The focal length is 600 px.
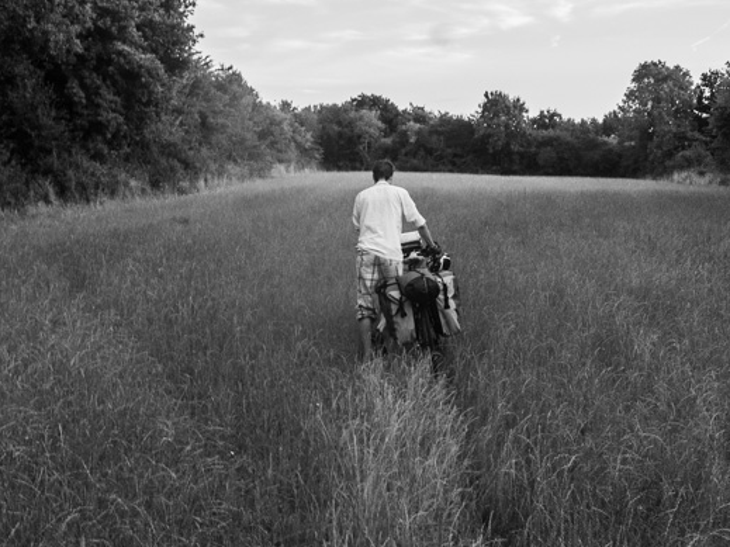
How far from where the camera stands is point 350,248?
38.9 ft

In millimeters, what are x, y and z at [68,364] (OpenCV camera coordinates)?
(-2240, 678, 5163)

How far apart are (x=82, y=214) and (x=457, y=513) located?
1713cm

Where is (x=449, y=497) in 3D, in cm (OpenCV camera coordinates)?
(48, 119, 330)

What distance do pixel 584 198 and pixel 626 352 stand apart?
60.8ft

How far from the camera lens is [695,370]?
458cm

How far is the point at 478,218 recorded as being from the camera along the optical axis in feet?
50.6

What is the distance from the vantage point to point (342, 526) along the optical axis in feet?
10.1

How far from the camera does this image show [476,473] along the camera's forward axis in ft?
11.6

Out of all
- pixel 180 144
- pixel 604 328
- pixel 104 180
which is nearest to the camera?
pixel 604 328

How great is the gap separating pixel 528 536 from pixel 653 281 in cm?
542

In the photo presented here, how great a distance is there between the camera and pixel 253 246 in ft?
37.7

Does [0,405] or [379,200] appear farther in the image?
[379,200]

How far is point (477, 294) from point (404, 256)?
80.1 inches

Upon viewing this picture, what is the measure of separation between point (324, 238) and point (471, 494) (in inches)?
395

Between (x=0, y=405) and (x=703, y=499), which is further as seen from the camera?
(x=0, y=405)

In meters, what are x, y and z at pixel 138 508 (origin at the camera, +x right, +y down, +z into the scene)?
(-1.03, 1.09, 3.15)

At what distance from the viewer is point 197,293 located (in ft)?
25.7

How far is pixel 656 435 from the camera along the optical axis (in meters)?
3.47

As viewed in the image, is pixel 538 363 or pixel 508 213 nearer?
pixel 538 363

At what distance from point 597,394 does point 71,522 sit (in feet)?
10.7

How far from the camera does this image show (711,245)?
9.94m

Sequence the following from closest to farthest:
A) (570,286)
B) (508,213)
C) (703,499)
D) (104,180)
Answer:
(703,499) → (570,286) → (508,213) → (104,180)
